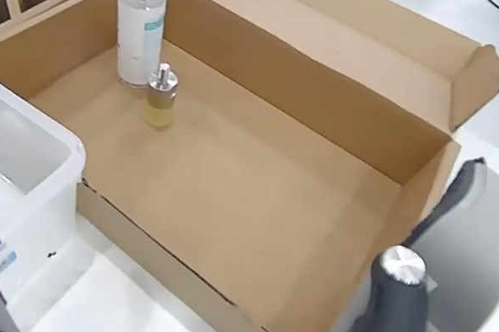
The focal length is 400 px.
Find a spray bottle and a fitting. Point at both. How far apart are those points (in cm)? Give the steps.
Spray bottle: at (142, 13), depth ~ 32.3 cm
Fitting: at (160, 98), depth ~ 33.8 cm
Difference in the image plane ~ 6.7 cm
Depth difference = 33.8 - 32.3 = 1.5 cm
Distance = sqrt(difference in the image plane**2 + depth difference**2) = sqrt(6.7**2 + 1.5**2) = 6.9 cm
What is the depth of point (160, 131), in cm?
36.0
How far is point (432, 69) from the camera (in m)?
0.483
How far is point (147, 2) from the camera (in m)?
0.317
